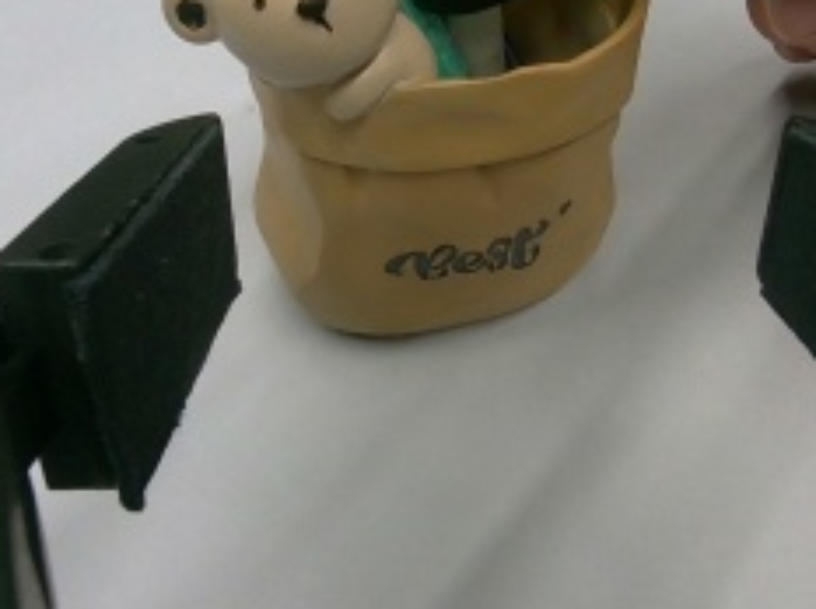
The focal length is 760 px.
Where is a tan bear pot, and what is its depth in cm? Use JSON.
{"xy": [436, 204], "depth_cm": 14.2}
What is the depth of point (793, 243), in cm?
10.5
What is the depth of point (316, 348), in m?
0.181
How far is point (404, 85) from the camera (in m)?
0.123
